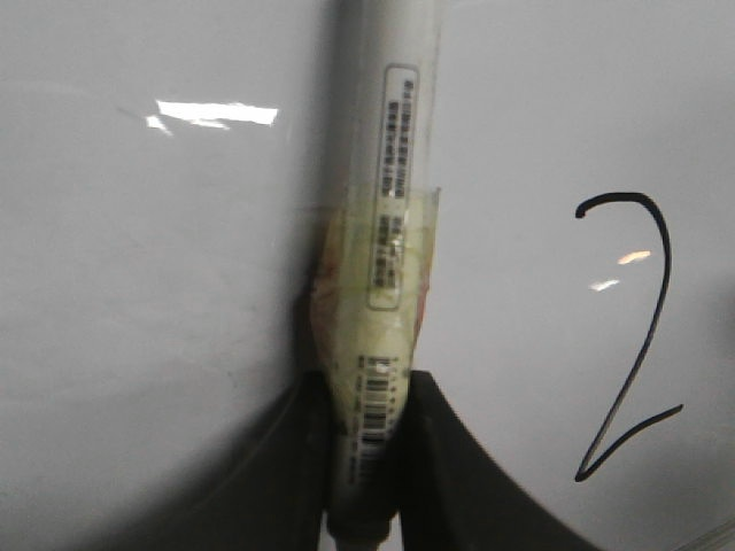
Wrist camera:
### How far is the white marker near [391, 231] from where the picture was taken? Tell me briefly.
Approximately 0.093 m.

### Q: distance between the spot at pixel [389, 119] and the white marker near [391, 231]? Tell me briefly.
Roughly 0.018 m.

### Guess how far the spot at pixel [389, 119] is from the lens. Tell me briefly.
0.093 m or so.

### What's the depth to the spot at pixel [281, 307]? Tell me briefly.
Estimated at 0.113 m.

